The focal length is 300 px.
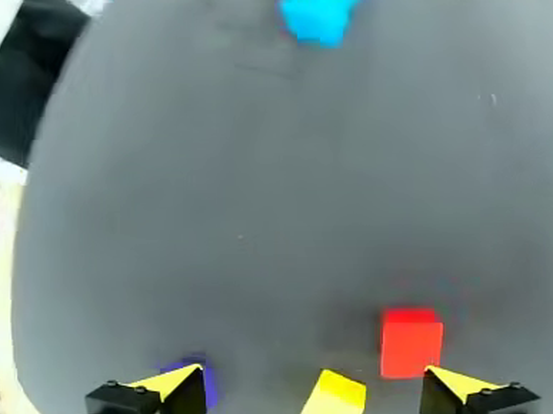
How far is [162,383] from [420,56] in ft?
0.730

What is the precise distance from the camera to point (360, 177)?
169 millimetres

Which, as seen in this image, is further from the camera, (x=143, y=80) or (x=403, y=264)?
(x=143, y=80)

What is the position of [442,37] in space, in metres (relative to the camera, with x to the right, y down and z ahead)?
(0.106, -0.123, 0.161)

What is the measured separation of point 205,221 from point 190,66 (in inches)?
5.05

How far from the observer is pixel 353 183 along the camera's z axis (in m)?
0.170

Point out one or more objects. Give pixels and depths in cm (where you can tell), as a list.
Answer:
- purple cube (210,390)
- loose yellow cube (333,406): 13.1 cm

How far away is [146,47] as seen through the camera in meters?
0.242

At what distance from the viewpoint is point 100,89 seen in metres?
0.257

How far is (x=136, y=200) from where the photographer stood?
0.720ft

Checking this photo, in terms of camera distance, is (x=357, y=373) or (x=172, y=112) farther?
(x=172, y=112)

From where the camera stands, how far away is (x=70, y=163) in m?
0.259

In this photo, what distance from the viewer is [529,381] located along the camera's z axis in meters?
0.118

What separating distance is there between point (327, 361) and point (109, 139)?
0.254 metres

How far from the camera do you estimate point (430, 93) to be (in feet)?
0.527

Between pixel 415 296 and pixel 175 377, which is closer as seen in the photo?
pixel 175 377

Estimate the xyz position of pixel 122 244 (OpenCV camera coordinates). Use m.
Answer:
(-0.126, 0.026, 0.221)

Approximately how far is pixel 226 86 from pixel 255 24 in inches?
2.30
